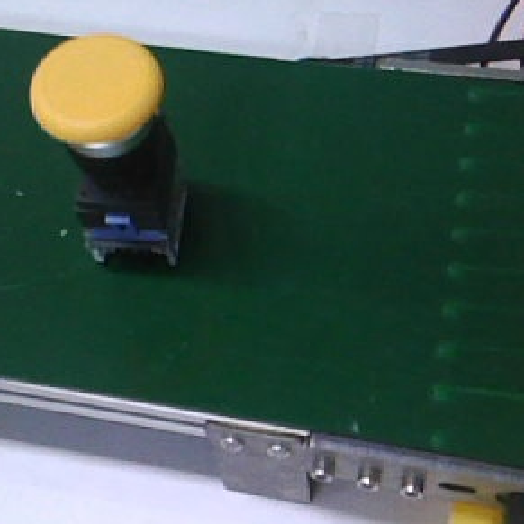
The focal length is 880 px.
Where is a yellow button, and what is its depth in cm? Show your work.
Pixel: (96, 87)
Opposite edges: (31, 89), (162, 89)
Apparent span = 162 - 31 = 131 px
True span ≈ 3.7 cm
Depth = focal length * true span / apparent span = 880 * 3.7 / 131 = 24.9 cm
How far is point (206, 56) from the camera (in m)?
0.35
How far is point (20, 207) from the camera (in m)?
0.33
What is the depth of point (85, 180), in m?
0.28
